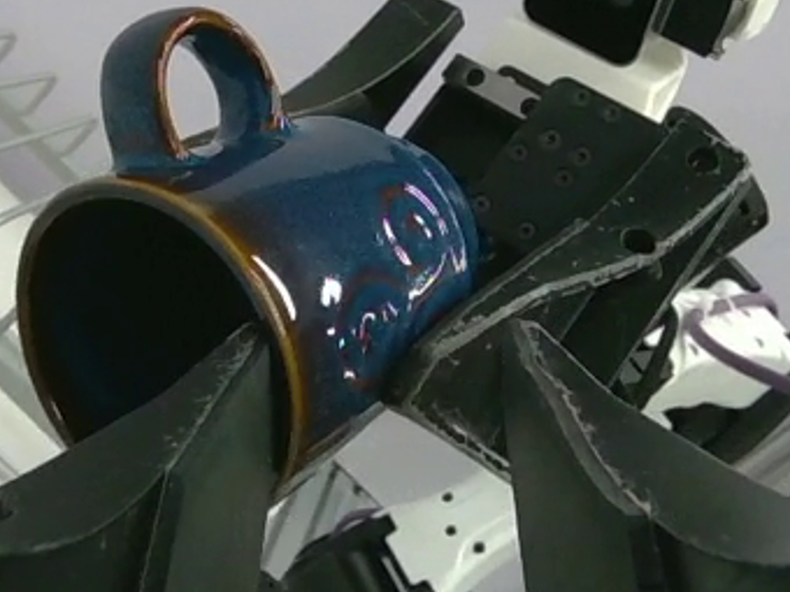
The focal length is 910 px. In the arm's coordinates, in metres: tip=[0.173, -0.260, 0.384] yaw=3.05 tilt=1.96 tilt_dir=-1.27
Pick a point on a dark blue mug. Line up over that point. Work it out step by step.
Dark blue mug: pixel (317, 228)
Going straight down, the gripper lands at: (364, 369)
Error right in the picture: about -0.021 m
Error up in the picture: about 0.007 m
Picture right, in the arm's axes = (cos(yaw), sin(yaw)) = (cos(3.05), sin(3.05)) = (-0.996, 0.091)
Picture up, in the arm's axes = (-sin(yaw), cos(yaw)) = (-0.091, -0.996)
Move = error right * picture right + error up * picture up = -0.021 * (-0.996, 0.091) + 0.007 * (-0.091, -0.996) = (0.020, -0.009) m
Goal = tip + move = (0.173, -0.260) + (0.020, -0.009) = (0.193, -0.269) m
Length of the move = sqrt(0.020^2 + (-0.009)^2) = 0.022 m
Already lined up (within 0.02 m)? 0.022 >= 0.02, so no
